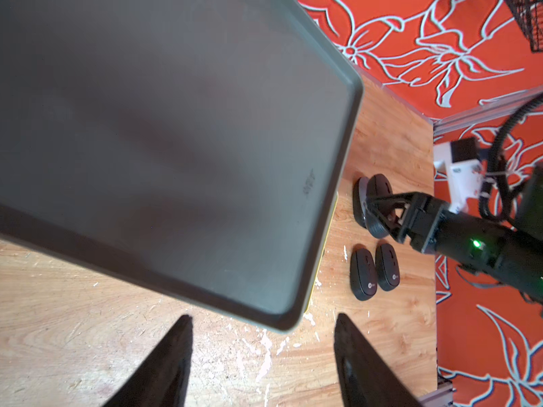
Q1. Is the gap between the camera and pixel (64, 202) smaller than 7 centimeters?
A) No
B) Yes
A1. A)

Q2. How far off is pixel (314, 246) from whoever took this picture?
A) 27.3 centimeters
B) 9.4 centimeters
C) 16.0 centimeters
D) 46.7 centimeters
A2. C)

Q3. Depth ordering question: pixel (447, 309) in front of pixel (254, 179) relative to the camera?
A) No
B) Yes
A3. A)

